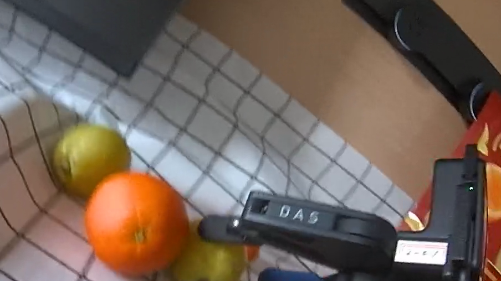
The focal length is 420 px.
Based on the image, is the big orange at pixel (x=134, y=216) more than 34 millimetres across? yes
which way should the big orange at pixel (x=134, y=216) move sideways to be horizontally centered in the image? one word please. right
